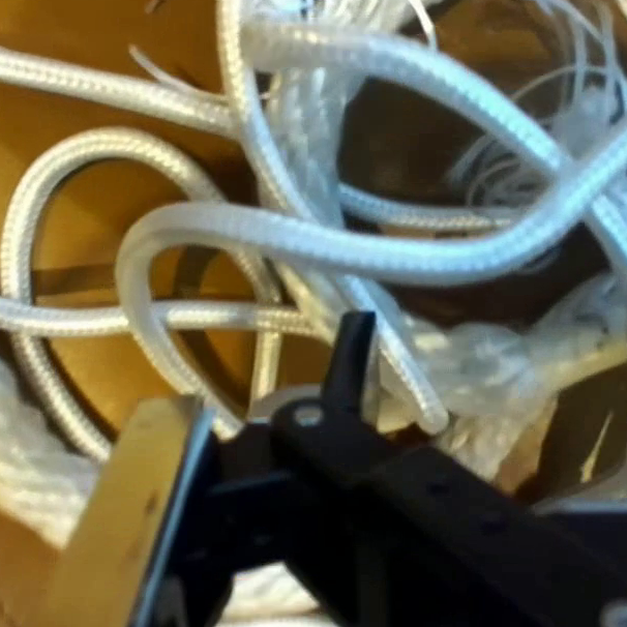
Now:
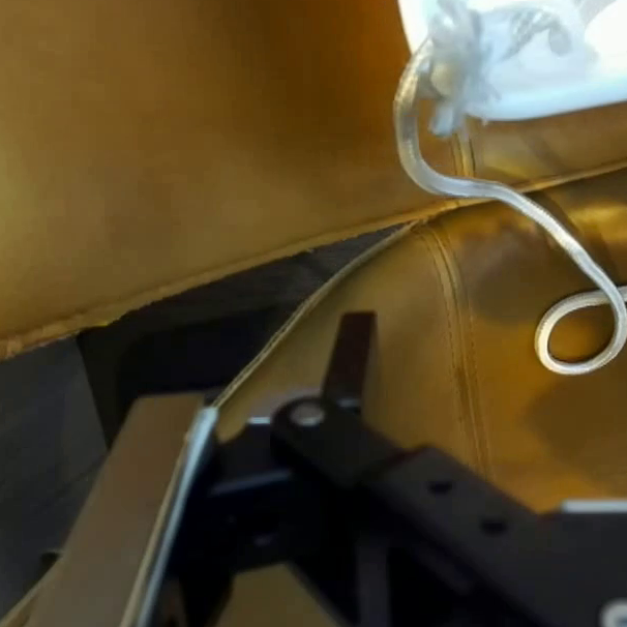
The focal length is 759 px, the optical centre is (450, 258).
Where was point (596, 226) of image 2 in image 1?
out of view
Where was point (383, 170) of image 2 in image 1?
out of view
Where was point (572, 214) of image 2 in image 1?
out of view
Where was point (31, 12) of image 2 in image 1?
out of view
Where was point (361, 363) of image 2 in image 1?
on the gripper
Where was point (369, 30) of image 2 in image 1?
out of view
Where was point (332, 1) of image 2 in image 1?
out of view
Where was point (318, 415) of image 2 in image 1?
on the gripper
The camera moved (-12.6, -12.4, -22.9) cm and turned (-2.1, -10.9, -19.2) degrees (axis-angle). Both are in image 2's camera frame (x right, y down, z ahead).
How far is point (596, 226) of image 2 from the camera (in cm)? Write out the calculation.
Match in image 1: out of view, so can't triangulate
Estimated depth ≈ 37.3 cm
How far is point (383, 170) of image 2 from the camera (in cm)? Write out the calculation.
Match in image 1: out of view, so can't triangulate
Estimated depth ≈ 30.0 cm
